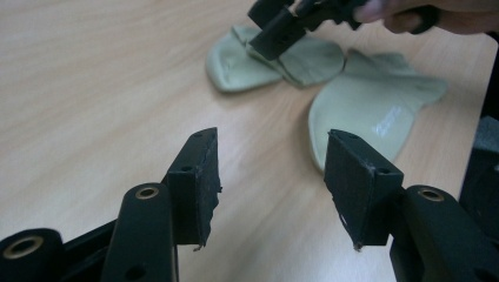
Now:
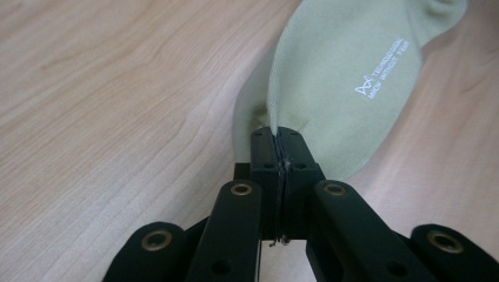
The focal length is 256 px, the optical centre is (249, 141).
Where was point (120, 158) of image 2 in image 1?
[121, 63]
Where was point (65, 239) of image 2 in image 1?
[73, 95]
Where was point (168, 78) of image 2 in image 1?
[161, 34]
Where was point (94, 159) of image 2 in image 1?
[103, 62]
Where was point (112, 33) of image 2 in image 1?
[128, 11]
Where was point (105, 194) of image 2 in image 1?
[106, 78]
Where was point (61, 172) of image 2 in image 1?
[78, 65]
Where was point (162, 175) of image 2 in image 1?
[148, 74]
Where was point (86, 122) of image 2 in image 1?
[101, 46]
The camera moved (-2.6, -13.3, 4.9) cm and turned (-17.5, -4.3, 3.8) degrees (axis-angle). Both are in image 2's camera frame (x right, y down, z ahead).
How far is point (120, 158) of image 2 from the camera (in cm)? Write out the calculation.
In image 1: (121, 63)
Lens distortion: small
With the camera's turn undone = (121, 63) rotated by (17.5, 4.3, -3.8) degrees = (119, -20)
Disparity in y = -20 - 158 = -178 px
Pixels from centre = -20 - 141 = -161 px
Depth = (focal length · move down - pixels from centre · move ahead) / disparity = (256 · (-13.3) - (-161) · 4.9) / (-178) = (-3404.8 - (-788.9)) / (-178) = -2615.9 / (-178) = 14.7 cm
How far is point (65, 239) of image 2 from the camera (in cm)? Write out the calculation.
In image 1: (73, 95)
Lens distortion: small
With the camera's turn undone = (73, 95) rotated by (17.5, 4.3, -3.8) degrees = (79, 24)
Disparity in y = 24 - 239 = -215 px
Pixels from centre = 24 - 141 = -117 px
Depth = (focal length · move down - pixels from centre · move ahead) / disparity = (256 · (-13.3) - (-117) · 4.9) / (-215) = (-3404.8 - (-573.3)) / (-215) = -2831.5 / (-215) = 13.2 cm
